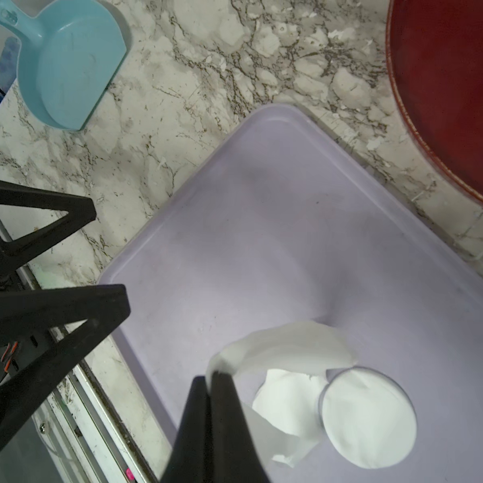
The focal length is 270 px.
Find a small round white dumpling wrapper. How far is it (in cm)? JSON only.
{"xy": [368, 413], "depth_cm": 20.3}
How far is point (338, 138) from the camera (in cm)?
23.3
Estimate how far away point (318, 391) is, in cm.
21.7
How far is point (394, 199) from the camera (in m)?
0.20
